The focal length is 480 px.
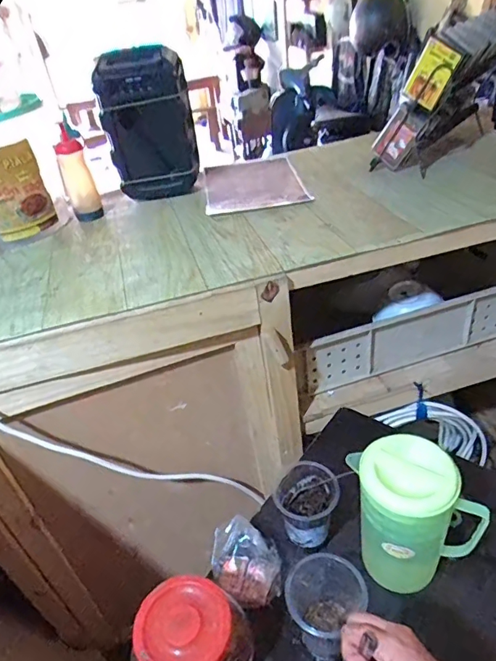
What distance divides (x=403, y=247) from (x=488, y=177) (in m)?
0.354

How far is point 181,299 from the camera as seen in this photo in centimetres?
72.7

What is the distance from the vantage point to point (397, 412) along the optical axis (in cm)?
101.0

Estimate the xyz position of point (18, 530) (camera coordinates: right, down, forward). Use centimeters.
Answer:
(-42.3, 37.0, 88.2)

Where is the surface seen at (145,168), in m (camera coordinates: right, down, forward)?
(-0.222, -0.351, 1.036)

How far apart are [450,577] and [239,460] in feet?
1.444

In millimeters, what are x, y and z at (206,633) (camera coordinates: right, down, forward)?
(-44, 318, 501)

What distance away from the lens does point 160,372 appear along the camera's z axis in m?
0.823

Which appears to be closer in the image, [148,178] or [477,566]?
[477,566]

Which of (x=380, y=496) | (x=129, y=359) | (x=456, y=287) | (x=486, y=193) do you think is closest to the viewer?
(x=380, y=496)

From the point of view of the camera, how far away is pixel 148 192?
1063 mm

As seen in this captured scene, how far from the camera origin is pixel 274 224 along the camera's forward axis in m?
0.902

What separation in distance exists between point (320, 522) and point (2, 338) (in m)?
0.524

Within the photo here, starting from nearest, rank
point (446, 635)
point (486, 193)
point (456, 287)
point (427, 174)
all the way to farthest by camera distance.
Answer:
1. point (446, 635)
2. point (486, 193)
3. point (427, 174)
4. point (456, 287)

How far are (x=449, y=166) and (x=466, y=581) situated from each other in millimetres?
816

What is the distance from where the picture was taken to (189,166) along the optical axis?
1040mm

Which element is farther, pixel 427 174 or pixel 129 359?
pixel 427 174

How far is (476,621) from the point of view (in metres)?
0.615

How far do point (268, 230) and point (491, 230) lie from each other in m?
0.386

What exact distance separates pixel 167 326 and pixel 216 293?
0.091 meters

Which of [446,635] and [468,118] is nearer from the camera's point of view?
[446,635]

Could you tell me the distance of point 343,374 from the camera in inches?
38.49

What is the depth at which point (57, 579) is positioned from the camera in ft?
3.242
